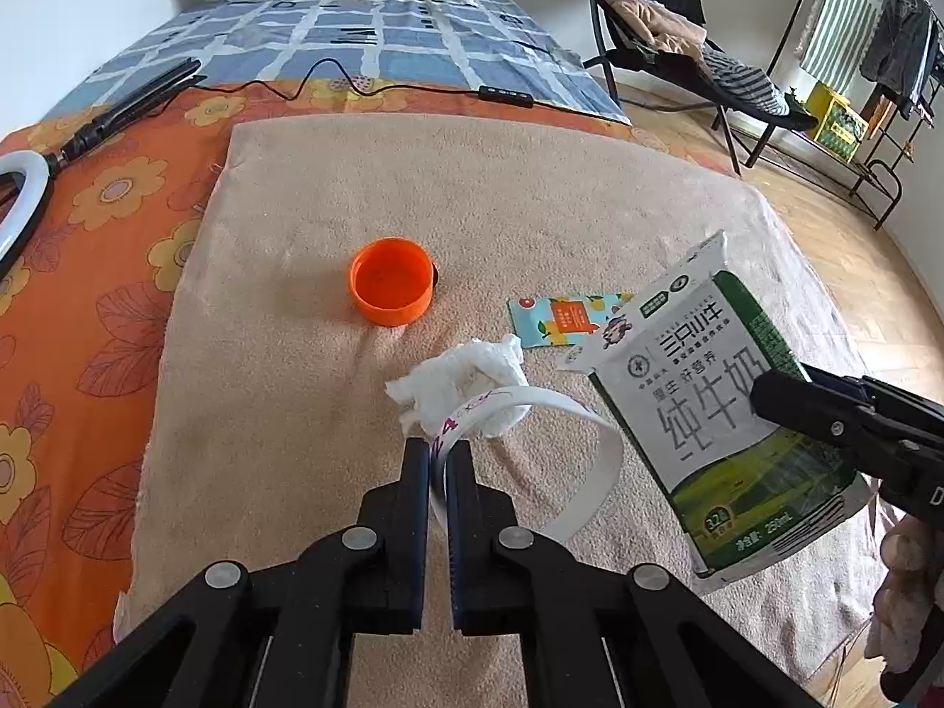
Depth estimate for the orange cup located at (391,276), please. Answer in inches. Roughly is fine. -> 10 inches
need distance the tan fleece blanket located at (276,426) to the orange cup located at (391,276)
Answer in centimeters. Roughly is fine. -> 10 centimeters
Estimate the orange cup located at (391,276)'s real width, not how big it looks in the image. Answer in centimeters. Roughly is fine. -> 5 centimeters
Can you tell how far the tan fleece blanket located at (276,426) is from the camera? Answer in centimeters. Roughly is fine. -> 20 centimeters
